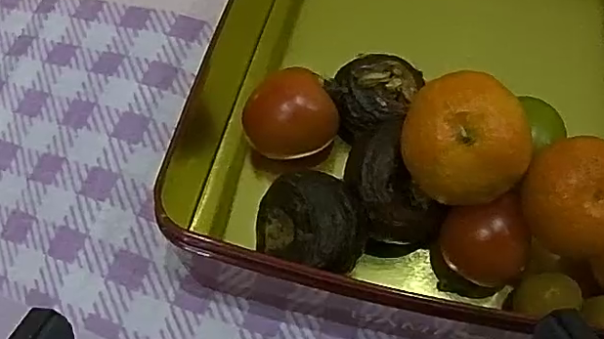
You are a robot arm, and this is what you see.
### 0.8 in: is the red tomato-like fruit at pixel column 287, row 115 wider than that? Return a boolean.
True

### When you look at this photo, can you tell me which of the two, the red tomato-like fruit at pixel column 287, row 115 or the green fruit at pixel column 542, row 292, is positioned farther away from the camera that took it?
The red tomato-like fruit

